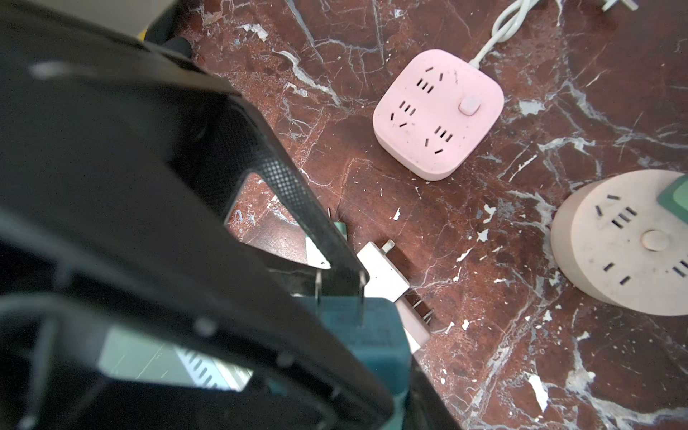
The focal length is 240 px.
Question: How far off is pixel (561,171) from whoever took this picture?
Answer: It's 223 millimetres away.

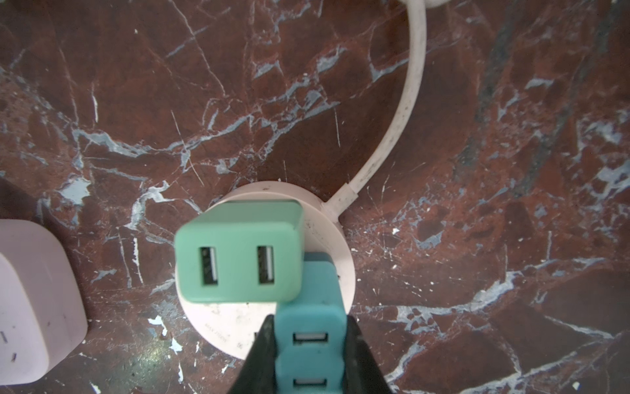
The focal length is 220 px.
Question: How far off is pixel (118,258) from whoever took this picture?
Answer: It's 154 millimetres away.

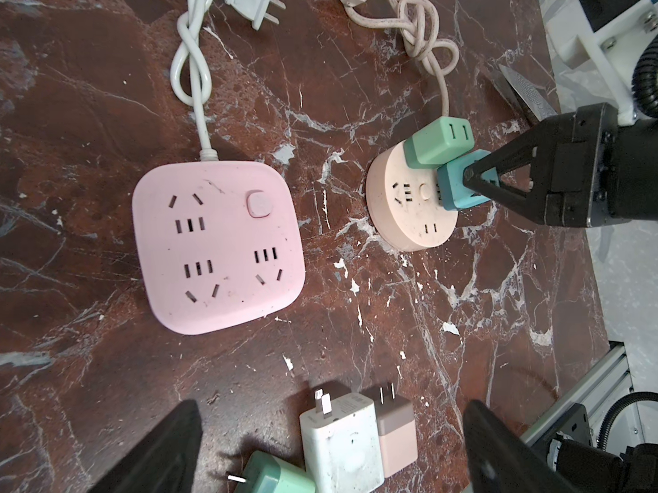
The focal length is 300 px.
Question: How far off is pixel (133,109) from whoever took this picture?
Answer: It's 203 millimetres away.

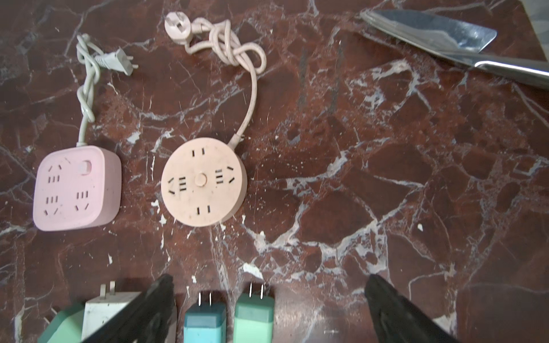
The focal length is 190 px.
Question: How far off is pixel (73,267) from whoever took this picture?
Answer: It's 258 millimetres away.

